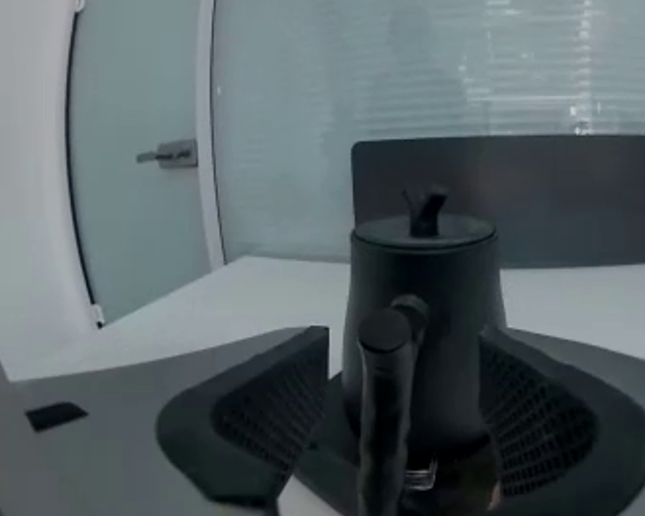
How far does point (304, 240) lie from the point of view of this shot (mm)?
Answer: 686 mm
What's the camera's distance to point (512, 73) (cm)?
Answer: 38.6 cm
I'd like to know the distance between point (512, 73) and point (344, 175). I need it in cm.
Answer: 39.1 cm
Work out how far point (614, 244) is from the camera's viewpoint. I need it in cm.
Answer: 38.2 cm
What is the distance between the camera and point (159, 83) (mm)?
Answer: 778 mm
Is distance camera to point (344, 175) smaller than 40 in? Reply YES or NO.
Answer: YES
